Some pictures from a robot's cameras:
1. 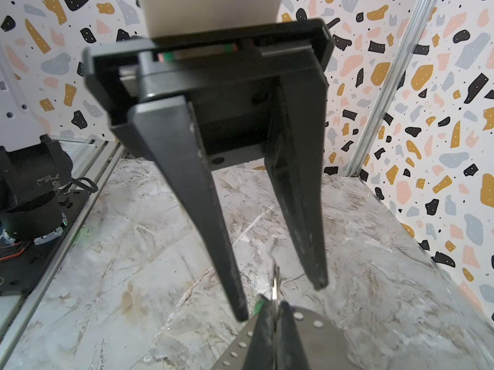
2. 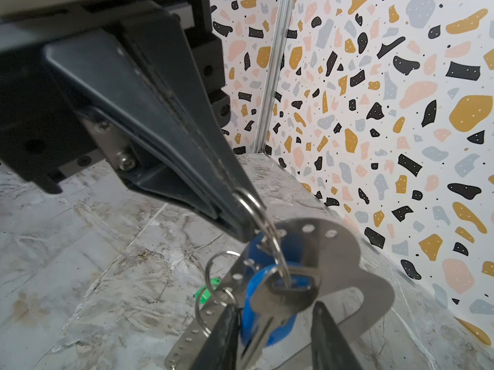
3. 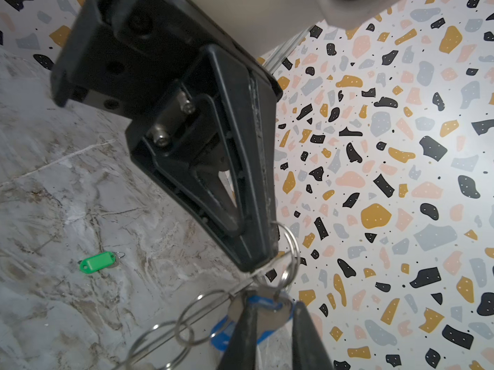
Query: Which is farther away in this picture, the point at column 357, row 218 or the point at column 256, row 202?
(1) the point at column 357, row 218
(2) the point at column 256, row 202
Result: (1)
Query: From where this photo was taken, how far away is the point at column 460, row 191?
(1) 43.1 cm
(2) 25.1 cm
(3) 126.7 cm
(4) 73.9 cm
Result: (1)
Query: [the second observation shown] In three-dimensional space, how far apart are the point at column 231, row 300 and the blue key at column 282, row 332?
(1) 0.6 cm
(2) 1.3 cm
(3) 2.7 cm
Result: (3)
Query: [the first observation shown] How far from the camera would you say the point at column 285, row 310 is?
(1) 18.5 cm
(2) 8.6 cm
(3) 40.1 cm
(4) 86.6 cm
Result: (2)
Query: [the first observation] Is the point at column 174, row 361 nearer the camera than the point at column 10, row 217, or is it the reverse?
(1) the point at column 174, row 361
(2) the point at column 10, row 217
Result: (1)
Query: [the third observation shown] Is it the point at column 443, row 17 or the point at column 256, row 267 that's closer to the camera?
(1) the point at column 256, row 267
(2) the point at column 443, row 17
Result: (1)
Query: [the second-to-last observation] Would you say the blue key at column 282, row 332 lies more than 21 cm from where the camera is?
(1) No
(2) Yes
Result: (1)
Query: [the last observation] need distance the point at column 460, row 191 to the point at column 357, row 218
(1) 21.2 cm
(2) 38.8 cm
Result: (1)
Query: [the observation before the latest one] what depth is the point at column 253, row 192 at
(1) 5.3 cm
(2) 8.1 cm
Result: (2)
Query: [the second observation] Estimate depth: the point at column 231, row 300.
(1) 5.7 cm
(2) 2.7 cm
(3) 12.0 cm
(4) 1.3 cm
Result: (3)
